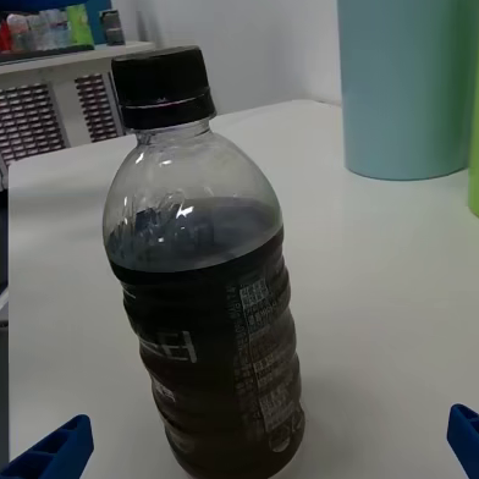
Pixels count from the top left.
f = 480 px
Would you mind estimating how wide the PET bottle at [205, 285] is, in centimeters? Leave out the unit.
6.3
What distance separates the PET bottle at [205, 285] from the black plastic screw cap at [163, 87], in centimeters? Leave out the unit.
6.5
So how far away from us is the PET bottle at [205, 285] in this picture, in centimeters? Leave out the unit.
16.4
What's the camera's distance to the black plastic screw cap at [163, 87], in centimeters? Leave out the unit.
15.2
